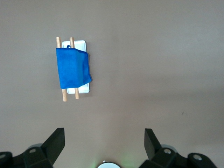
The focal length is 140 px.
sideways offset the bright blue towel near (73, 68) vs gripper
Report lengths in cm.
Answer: left by 14.2 cm
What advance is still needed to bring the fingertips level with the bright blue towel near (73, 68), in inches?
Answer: around 14.2 in
